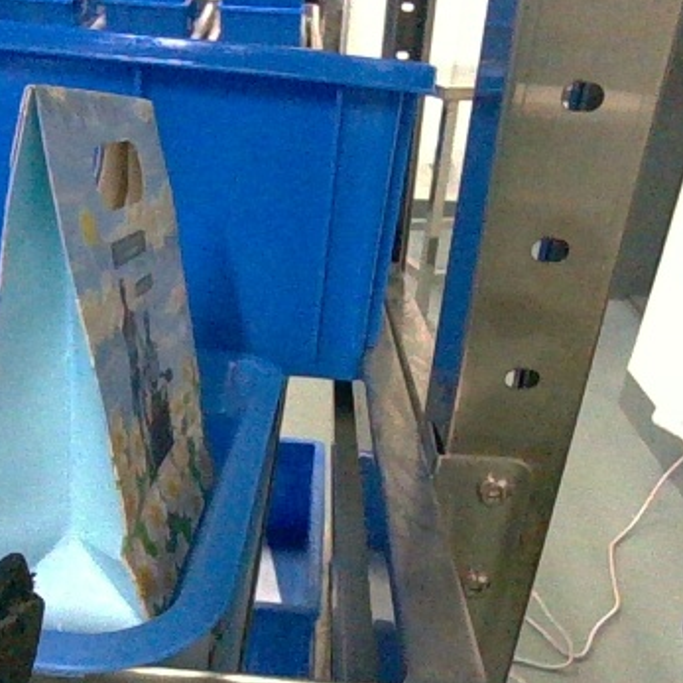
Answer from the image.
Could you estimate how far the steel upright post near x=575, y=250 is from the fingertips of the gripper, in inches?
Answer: The fingertips are 8.0 inches from the steel upright post near x=575, y=250.
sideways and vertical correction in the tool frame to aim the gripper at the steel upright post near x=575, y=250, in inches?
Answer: The in-plane displacement from the gripper axis to the steel upright post near x=575, y=250 amounts to 3.4 inches right and 0.8 inches down.
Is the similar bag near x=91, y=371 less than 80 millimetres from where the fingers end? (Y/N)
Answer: N
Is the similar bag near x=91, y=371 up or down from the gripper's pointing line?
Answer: In gripper coordinates, the vertical direction toward the similar bag near x=91, y=371 is down.
